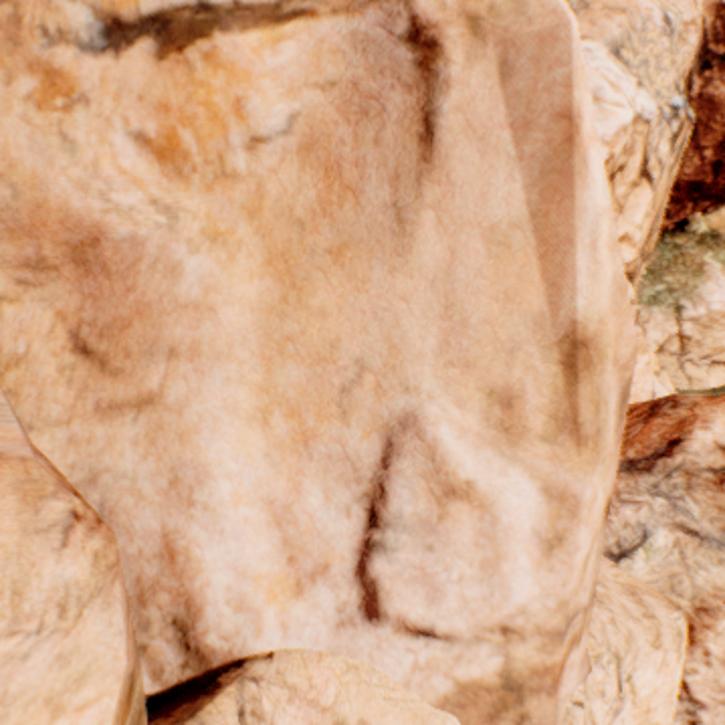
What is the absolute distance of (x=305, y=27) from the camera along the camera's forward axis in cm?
380

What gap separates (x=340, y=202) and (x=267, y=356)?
37.2 inches

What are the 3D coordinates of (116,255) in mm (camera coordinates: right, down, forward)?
(-1573, -678, 4070)

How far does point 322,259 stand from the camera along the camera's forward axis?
3.62 m

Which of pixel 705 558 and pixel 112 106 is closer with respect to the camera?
pixel 112 106

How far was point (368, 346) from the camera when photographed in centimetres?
355

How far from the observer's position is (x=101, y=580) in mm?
2770

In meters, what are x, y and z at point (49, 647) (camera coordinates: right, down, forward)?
(-1.18, 1.07, 2.37)

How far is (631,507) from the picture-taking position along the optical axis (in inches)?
321

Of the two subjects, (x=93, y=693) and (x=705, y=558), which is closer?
(x=93, y=693)

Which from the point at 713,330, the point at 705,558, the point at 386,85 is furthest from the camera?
the point at 713,330

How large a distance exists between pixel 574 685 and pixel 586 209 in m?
2.68

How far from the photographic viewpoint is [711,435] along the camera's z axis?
837 centimetres

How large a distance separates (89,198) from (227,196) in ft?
3.24

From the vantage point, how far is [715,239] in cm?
1926

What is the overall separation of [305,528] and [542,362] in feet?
5.08

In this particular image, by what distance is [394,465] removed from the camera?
11.5ft

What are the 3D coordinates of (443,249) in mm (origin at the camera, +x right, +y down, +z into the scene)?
(423, -598, 3461)

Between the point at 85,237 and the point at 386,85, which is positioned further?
the point at 85,237

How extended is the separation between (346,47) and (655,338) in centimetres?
1686

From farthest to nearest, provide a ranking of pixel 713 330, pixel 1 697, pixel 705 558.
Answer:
pixel 713 330 > pixel 705 558 > pixel 1 697

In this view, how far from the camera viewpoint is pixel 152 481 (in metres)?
3.70

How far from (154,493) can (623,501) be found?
652 centimetres
